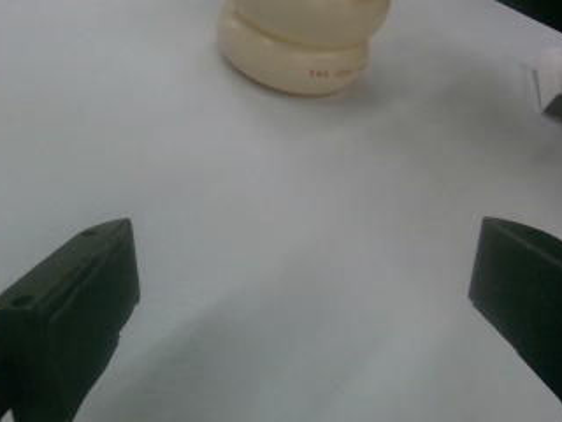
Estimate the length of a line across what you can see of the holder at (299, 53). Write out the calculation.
Physical size ≈ 9.2 cm
Opposite edges: (220, 47), (367, 47)
Size in the image = 367 − 220 = 147 px
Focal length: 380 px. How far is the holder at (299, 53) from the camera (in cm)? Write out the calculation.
Distance = focal length × physical size / size in the image = 380 × 9.2 / 147 = 23.8 cm
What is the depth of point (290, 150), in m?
0.208
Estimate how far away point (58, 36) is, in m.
0.231
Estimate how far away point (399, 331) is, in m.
0.150
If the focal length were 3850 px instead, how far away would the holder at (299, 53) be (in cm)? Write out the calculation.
Distance = focal length × physical size / size in the image = 3850 × 9.2 / 147 = 241.0 cm
